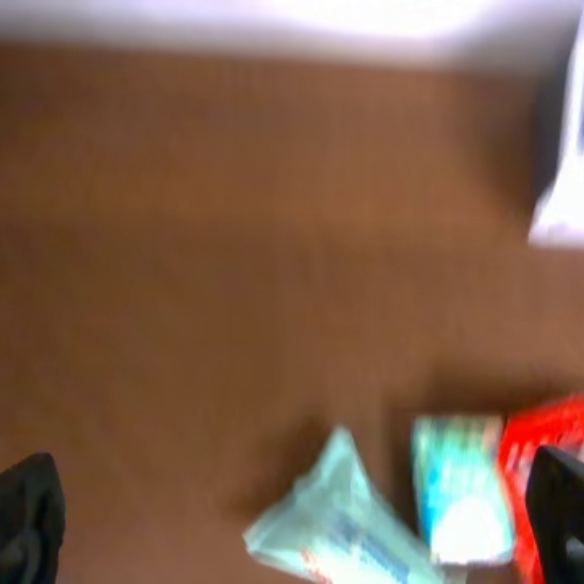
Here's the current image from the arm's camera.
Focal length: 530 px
**Question:** Left or right of the gripper: the teal packet at pixel x=456, y=479? Answer in a sentence.
**Answer:** Relative to my fingers, the teal packet at pixel x=456, y=479 is on my right.

**Question:** how far till the fingertips are even with the teal packet at pixel x=456, y=479
Answer in a sentence.
**Answer:** The forward distance from the fingertips along the tool axis to the teal packet at pixel x=456, y=479 is 15.5 cm.

**Question:** Does the hand have to go higher or lower in its camera image to point at the teal packet at pixel x=456, y=479? Answer in a sentence.
**Answer:** To aim directly at the teal packet at pixel x=456, y=479, the end effector must shift, in its own camera frame, down.

